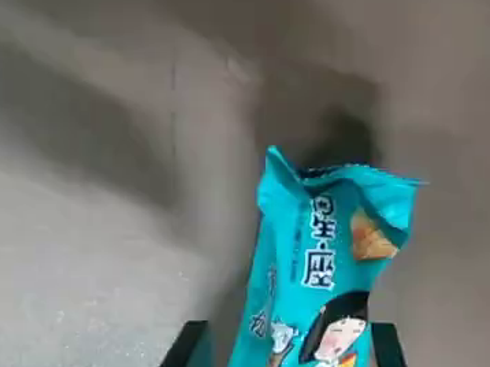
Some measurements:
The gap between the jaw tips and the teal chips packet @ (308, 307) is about 0.012 meters.
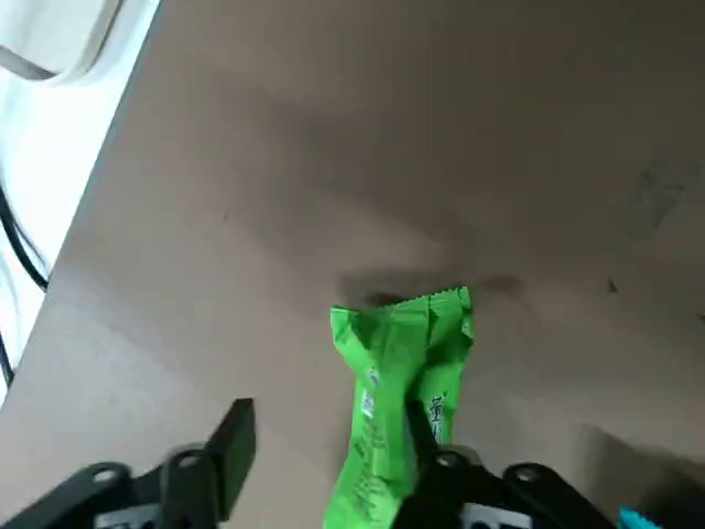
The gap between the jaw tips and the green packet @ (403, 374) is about 0.031 meters.
